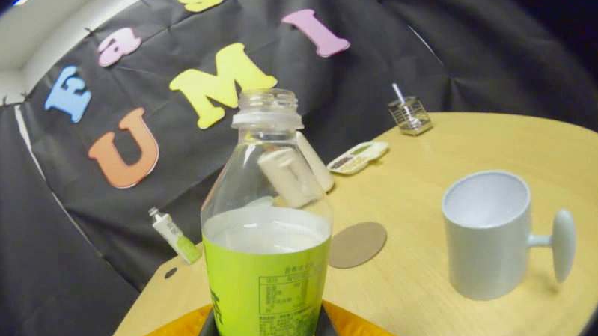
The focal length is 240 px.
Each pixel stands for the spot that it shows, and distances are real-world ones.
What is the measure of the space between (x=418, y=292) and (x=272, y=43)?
3.023 feet

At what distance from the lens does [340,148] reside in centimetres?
83.5

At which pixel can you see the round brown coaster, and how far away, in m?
(357, 244), 0.317 m

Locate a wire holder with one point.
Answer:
(410, 115)

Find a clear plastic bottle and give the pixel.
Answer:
[266,265]

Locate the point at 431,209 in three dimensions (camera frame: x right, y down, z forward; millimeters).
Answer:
(190, 57, 301)

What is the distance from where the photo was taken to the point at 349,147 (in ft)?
2.754

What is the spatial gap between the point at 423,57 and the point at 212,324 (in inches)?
45.82

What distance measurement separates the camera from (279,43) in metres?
0.781

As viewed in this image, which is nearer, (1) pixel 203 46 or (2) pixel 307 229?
(2) pixel 307 229

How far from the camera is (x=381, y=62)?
825mm

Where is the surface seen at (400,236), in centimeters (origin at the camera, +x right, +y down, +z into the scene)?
(13.6, 9.5, 28.4)

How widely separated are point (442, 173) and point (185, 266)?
2.322 ft

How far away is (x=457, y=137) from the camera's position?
1.592 ft

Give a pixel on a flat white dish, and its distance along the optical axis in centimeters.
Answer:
(357, 157), 66.1 centimeters

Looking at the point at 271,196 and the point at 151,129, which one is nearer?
the point at 271,196

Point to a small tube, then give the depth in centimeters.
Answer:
[174,235], 55.9 centimeters

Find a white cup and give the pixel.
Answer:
(486,235)

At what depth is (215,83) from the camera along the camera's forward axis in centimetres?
77.2

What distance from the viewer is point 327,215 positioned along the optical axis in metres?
0.108

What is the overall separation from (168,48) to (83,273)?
1.044 meters

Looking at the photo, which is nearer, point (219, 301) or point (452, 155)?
point (219, 301)

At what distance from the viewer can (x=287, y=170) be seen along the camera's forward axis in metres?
0.105
